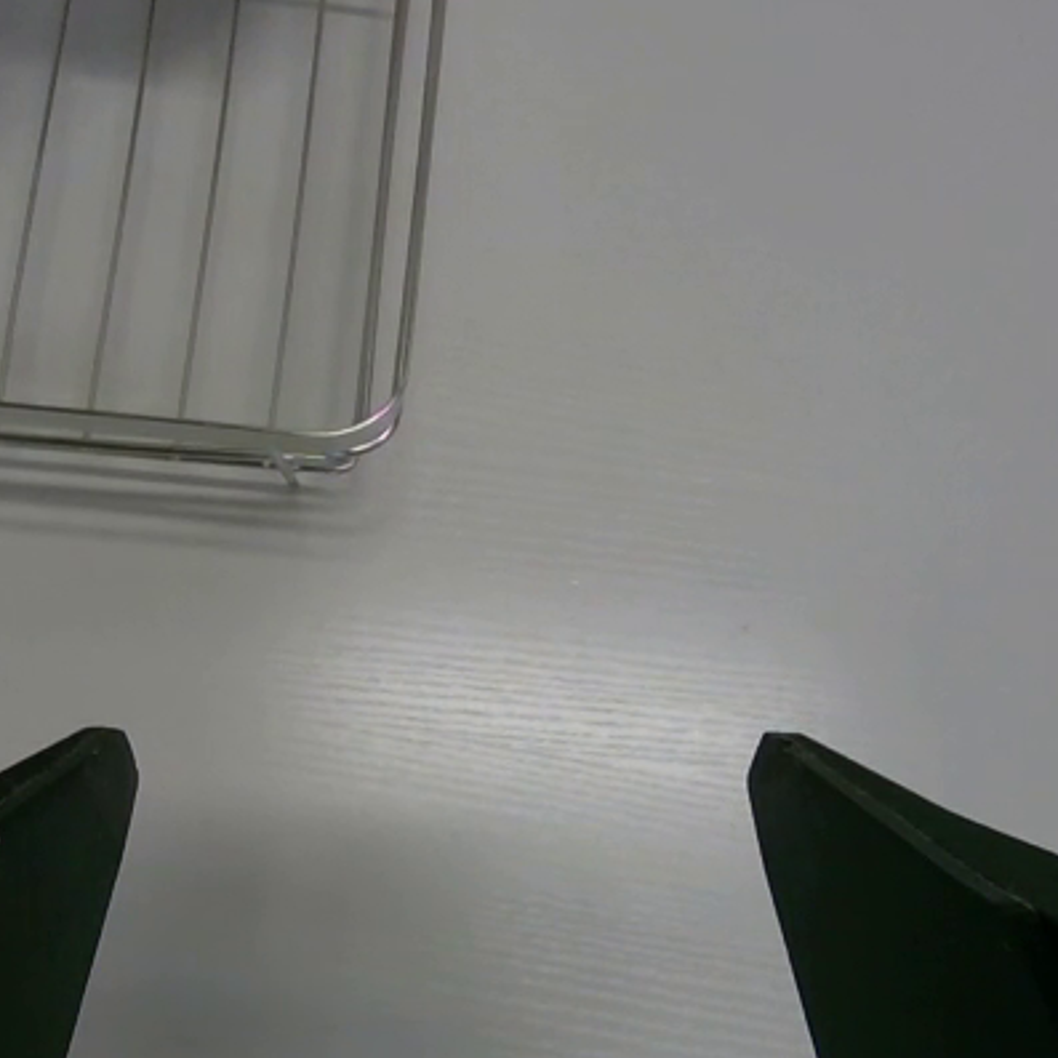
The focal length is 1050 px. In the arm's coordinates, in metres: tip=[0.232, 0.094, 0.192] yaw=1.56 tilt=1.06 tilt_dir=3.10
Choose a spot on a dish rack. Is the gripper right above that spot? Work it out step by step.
Dish rack: pixel (67, 201)
Spot straight below the gripper: (411, 794)
Error right in the image ≈ -0.124 m
Error up in the image ≈ 0.212 m
Image right, in the arm's axes = (cos(yaw), sin(yaw)) = (cos(1.56), sin(1.56)) = (0.011, 1.000)
Image up, in the arm's axes = (-sin(yaw), cos(yaw)) = (-1.000, 0.011)
Move = error right · image right + error up · image up = -0.124 · (0.011, 1.000) + 0.212 · (-1.000, 0.011) = (-0.213, -0.122) m
Target = tip + move = (0.232, 0.094) + (-0.213, -0.122) = (0.019, -0.028) m
Length of the move = √((-0.213)² + (-0.122)²) = 0.245 m
Lined up (within 0.02 m)? 0.245 ≥ 0.02, so no
